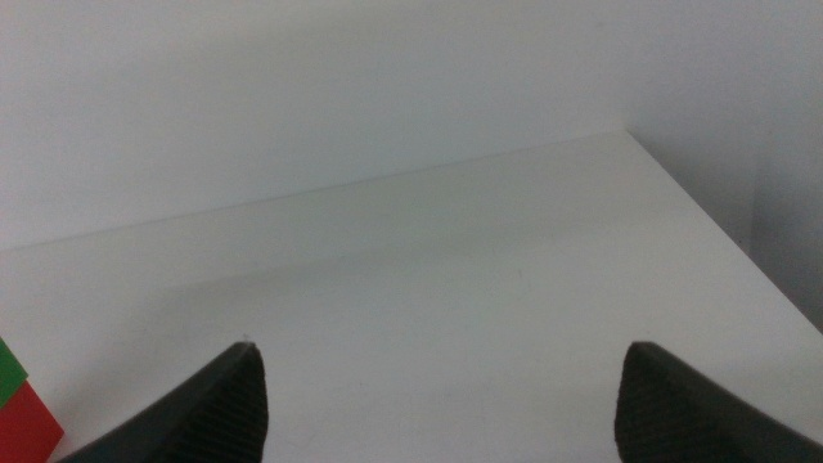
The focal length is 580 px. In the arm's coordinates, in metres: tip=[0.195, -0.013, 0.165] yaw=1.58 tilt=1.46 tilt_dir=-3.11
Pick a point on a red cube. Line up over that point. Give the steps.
Red cube: pixel (26, 425)
Where the gripper would land: below the image
Gap right in the image ≈ -0.269 m
Gap up in the image ≈ 0.163 m
Image right, in the arm's axes = (cos(yaw), sin(yaw)) = (cos(1.58), sin(1.58)) = (-0.009, 1.000)
Image up, in the arm's axes = (-sin(yaw), cos(yaw)) = (-1.000, -0.009)
Move = gap right × image right + gap up × image up = -0.269 × (-0.009, 1.000) + 0.163 × (-1.000, -0.009) = (-0.161, -0.270) m
Goal = tip + move = (0.195, -0.013) + (-0.161, -0.270) = (0.034, -0.283) m
Length of the move = √((-0.161)² + (-0.270)²) = 0.314 m
Lined up before the move (within 0.02 m)? 0.314 ≥ 0.02, so no
